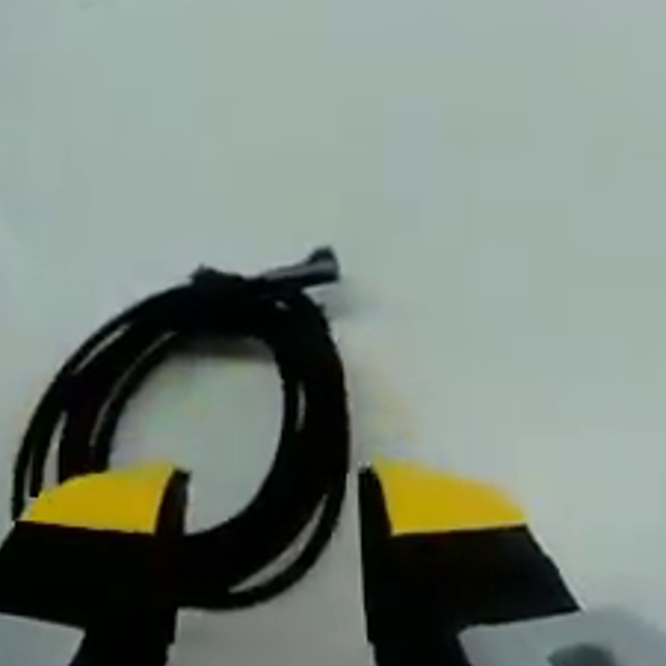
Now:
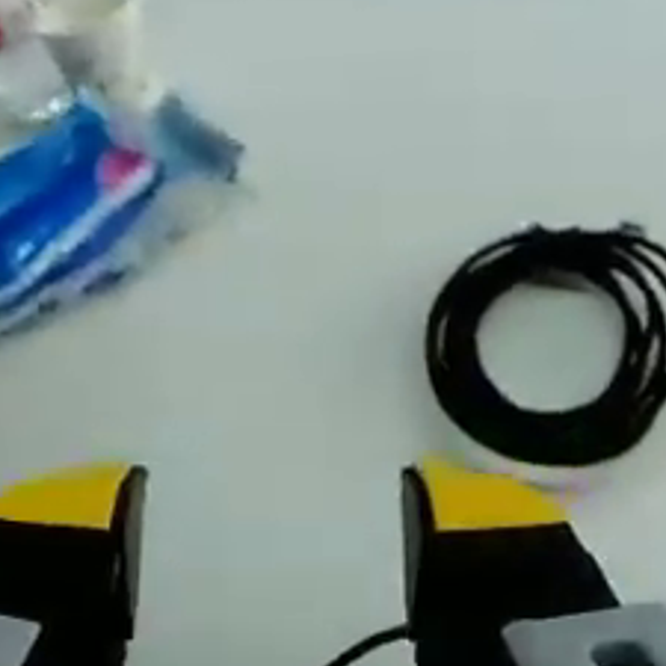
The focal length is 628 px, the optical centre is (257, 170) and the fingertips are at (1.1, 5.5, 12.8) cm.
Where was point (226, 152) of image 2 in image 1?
out of view
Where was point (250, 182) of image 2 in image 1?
out of view
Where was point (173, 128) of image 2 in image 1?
out of view
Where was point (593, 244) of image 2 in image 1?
[248, 299]
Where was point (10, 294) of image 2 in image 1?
out of view
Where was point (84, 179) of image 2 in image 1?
out of view
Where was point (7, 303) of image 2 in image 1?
out of view
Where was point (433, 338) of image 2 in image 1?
[40, 440]
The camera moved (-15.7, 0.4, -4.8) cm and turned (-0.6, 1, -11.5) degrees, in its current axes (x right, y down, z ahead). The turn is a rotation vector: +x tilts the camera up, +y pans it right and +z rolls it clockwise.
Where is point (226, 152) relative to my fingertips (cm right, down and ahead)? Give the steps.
Match in image 1: out of view, so can't triangulate
Estimated depth ≈ 33.0 cm
Right of the camera = (x - centre x) × depth / focal length = (226 - 257) × 33.0 / 628 = -1.6 cm
Down from the camera = (y - centre y) × depth / focal length = (152 - 170) × 33.0 / 628 = -0.9 cm
Offset = (right, down, depth) - fingertips = (-1.6, -0.9, 33.0) - (1.1, 5.5, 12.8) = (-2.7, -6.4, 20.2) cm
Between the fingers? no
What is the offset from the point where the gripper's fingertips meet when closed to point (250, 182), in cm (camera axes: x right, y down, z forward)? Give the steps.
Match in image 1: out of view, so can't triangulate
Estimated depth ≈ 34.9 cm
Right of the camera = (x - centre x) × depth / focal length = (250 - 257) × 34.9 / 628 = -0.4 cm
Down from the camera = (y - centre y) × depth / focal length = (182 - 170) × 34.9 / 628 = 0.7 cm
Offset = (right, down, depth) - fingertips = (-0.4, 0.7, 34.9) - (1.1, 5.5, 12.8) = (-1.5, -4.8, 22.1) cm
Between the fingers? no
